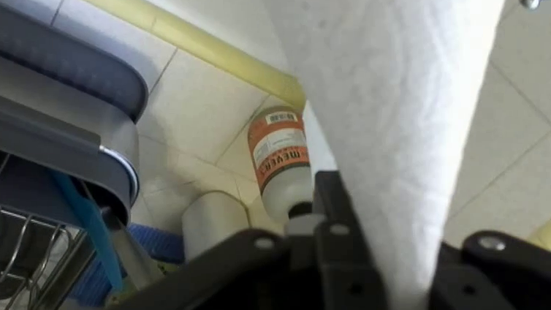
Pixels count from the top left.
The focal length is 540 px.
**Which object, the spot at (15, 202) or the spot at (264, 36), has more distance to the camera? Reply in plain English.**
The spot at (264, 36) is more distant.

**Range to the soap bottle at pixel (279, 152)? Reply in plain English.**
Around 509 mm.

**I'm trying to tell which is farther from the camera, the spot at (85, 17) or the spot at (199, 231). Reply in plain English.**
I think the spot at (199, 231).

